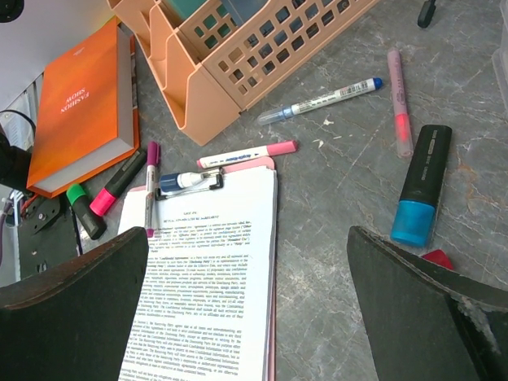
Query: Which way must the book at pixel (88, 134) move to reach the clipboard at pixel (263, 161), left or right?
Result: right
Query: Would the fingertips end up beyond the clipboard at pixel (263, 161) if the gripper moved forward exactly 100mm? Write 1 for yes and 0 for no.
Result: 0
